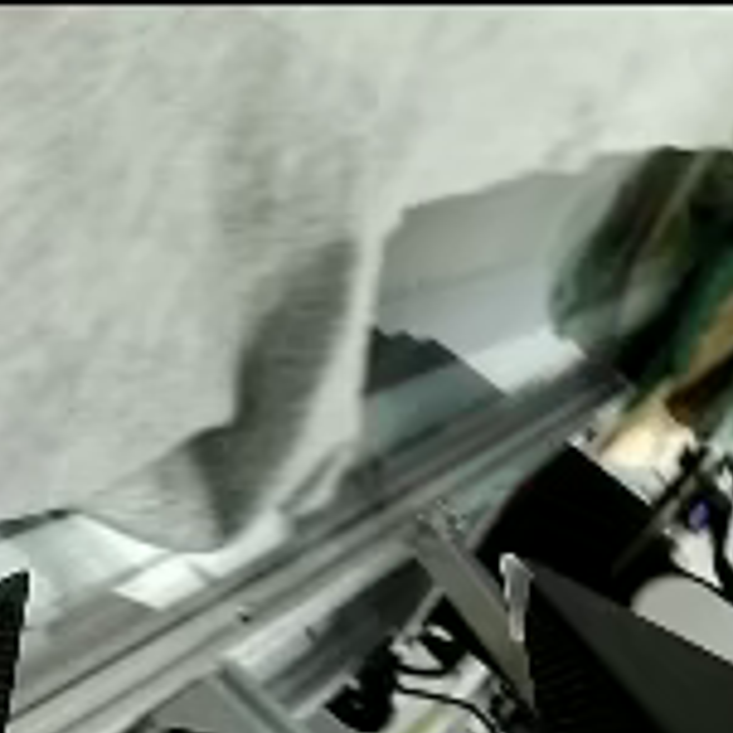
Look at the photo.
Which of these two is further from the camera: the point at (337,65), the point at (686,138)?

The point at (686,138)

Which one is deeper in the image, the point at (225,308) or the point at (444,298)?

The point at (444,298)

Tell me: the point at (648,327) or the point at (274,706), which is nearer the camera?

The point at (274,706)

Quick one: depth of the point at (463,458)?

About 613 mm

What is the Euclidean distance between the point at (444,298) and the point at (463,458)?

About 152 mm

How far is the point at (686,138) to the point at (225,308)?

About 308 mm

What distance is there between the point at (274,706) and the point at (648,327)?

About 489 mm

